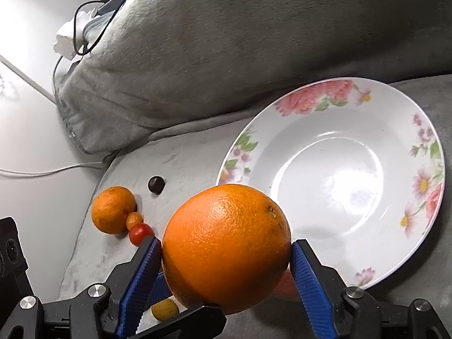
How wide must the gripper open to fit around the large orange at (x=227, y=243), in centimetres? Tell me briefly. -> That'd be about 5.9 centimeters.
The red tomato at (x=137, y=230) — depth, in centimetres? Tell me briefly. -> Maybe 28.3 centimeters.
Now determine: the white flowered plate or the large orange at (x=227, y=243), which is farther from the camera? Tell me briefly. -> Farther: the white flowered plate
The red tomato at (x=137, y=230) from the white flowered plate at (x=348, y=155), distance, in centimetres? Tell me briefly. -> The distance is about 24.1 centimeters.
